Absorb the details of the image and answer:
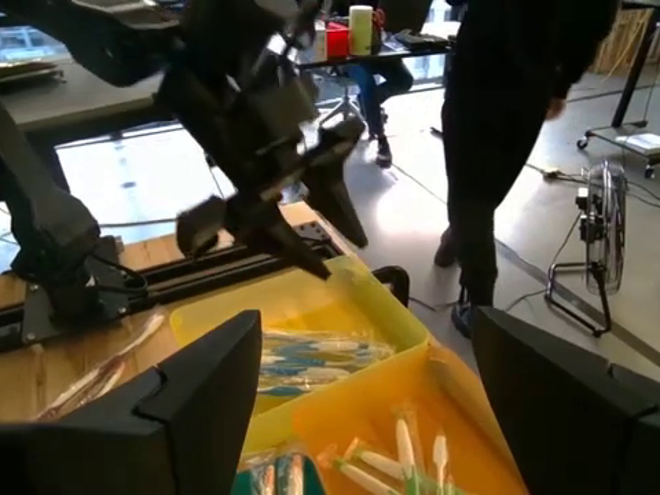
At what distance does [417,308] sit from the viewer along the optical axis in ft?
6.170

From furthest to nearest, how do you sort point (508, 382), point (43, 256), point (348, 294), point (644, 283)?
point (644, 283) > point (348, 294) > point (43, 256) > point (508, 382)

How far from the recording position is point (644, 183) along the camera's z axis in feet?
9.147

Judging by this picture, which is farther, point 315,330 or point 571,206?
point 571,206

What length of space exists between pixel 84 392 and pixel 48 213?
0.208m

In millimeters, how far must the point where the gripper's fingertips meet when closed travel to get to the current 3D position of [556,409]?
45

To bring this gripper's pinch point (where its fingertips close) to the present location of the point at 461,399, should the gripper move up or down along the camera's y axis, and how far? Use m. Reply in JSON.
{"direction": "down", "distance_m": 0.143}

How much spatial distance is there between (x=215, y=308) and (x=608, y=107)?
4.551 meters

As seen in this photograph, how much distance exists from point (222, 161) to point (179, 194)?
8.399 ft

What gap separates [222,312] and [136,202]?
236.8cm

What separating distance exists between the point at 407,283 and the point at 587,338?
55.89 inches

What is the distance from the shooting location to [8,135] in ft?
1.571

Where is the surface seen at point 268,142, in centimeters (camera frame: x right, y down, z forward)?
(-4.5, -7.7, 32.7)

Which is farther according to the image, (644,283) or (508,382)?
(644,283)

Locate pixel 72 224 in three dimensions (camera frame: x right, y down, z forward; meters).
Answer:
(-0.303, -0.027, 0.522)

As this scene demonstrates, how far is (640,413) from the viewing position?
0.189 feet

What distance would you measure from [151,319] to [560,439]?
0.601 m

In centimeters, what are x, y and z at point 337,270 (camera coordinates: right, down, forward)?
(1.1, 3.2, 62.9)

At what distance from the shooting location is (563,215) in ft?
8.144

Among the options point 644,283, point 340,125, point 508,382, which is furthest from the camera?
point 644,283

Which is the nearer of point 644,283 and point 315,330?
point 315,330

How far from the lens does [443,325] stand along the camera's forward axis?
1793mm

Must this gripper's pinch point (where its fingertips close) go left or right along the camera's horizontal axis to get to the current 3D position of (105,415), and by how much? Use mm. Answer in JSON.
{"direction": "left", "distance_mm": 41}

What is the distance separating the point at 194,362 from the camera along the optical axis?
0.075m

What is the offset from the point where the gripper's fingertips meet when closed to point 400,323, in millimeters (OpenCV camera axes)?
(74, 73, 427)

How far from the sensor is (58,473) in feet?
0.125

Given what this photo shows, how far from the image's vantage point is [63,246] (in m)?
0.512
